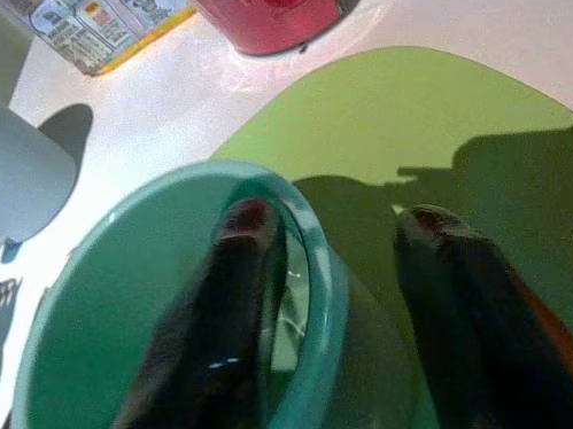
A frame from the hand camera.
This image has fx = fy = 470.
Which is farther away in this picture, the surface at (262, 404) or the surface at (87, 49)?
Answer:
The surface at (87, 49).
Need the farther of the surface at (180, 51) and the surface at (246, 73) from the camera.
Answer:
The surface at (180, 51).
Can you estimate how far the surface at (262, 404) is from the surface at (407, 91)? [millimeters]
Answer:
160 mm.
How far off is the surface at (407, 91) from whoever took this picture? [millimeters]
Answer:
199 mm.
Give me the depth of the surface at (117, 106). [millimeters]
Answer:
348 mm.
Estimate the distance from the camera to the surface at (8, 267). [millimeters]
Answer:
308 mm.
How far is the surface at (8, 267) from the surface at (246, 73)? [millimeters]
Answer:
197 mm.
